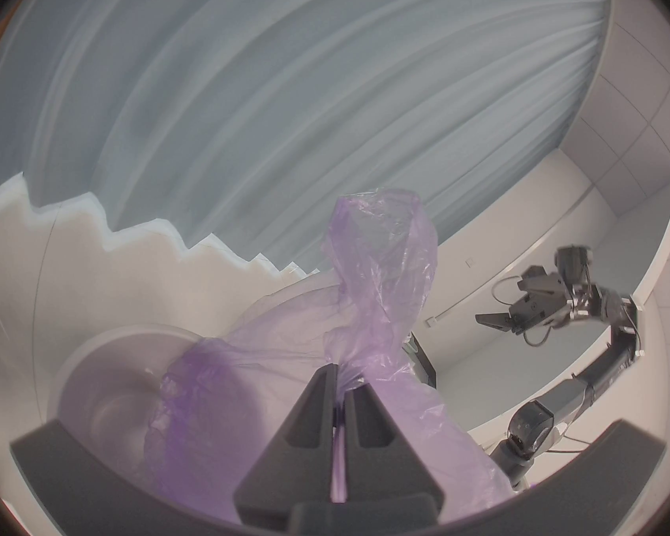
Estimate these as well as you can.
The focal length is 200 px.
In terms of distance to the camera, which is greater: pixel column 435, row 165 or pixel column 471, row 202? Pixel column 471, row 202.
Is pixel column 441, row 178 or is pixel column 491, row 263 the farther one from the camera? Pixel column 491, row 263.
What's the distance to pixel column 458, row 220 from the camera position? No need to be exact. 144 cm.
